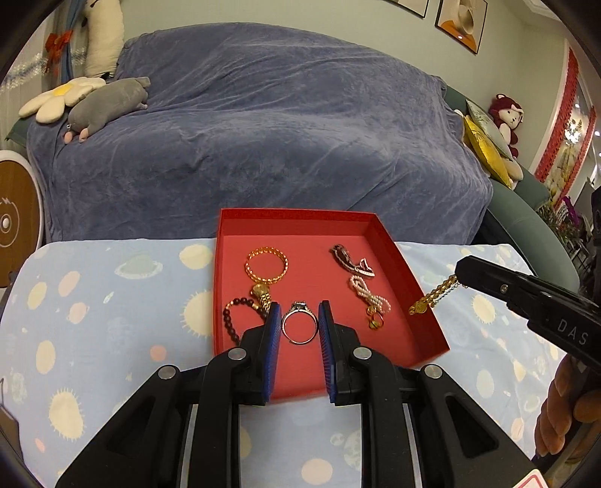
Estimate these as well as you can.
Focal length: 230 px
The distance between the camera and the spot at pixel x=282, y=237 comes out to 353 millimeters.
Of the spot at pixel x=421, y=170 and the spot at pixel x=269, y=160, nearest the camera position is the spot at pixel x=269, y=160.
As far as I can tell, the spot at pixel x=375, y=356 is 76 millimeters from the camera.
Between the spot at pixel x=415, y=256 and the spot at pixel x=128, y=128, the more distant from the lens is the spot at pixel x=128, y=128.
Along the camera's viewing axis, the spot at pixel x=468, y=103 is 1136 millimeters out.
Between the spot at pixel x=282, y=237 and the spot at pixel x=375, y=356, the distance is 289 millimeters.
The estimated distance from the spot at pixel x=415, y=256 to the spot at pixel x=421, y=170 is 617 millimeters.
